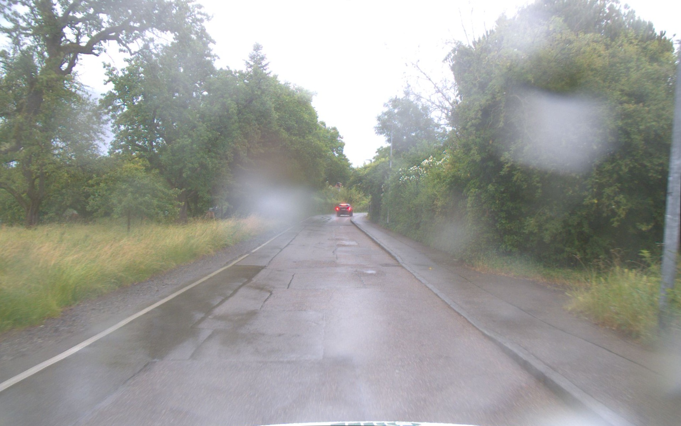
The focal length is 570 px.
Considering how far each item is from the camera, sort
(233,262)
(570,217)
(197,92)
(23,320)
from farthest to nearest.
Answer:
1. (197,92)
2. (233,262)
3. (570,217)
4. (23,320)

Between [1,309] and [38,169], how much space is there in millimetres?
27289

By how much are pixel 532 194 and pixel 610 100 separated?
315 centimetres

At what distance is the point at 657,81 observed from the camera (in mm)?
12787

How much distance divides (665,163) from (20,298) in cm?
1217

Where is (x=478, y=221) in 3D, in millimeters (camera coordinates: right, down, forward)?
(3467, 302, 14981)

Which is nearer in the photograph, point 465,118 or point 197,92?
point 465,118

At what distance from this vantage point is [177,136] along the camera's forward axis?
29881 millimetres

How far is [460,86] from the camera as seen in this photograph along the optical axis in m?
14.6

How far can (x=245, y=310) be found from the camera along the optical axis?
864 cm

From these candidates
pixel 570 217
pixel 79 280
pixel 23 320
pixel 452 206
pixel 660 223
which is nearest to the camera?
pixel 23 320

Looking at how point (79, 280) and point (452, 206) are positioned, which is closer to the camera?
point (79, 280)

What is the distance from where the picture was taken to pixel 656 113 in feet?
39.2

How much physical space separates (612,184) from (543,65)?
9.48 ft

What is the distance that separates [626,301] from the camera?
23.3 feet

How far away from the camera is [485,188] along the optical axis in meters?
14.8

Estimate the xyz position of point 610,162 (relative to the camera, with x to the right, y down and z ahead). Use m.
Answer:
(5.57, -0.96, 12.07)

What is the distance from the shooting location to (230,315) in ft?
27.1

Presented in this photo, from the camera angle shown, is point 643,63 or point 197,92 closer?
point 643,63

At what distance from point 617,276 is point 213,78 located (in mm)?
23497

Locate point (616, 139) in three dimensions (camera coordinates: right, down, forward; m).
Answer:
(5.54, -1.37, 11.74)

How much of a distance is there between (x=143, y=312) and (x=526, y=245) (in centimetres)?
1015

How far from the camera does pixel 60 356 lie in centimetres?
595
